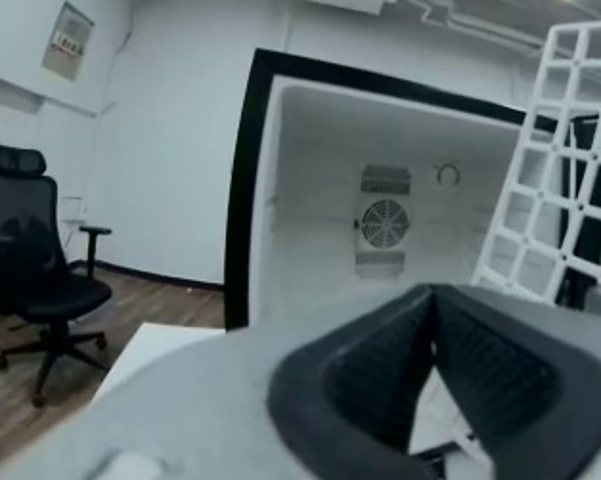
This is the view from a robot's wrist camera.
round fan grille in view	Y.
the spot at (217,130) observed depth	2.71 m.
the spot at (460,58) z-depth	2.25 m.
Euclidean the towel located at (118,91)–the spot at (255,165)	Not in the image.
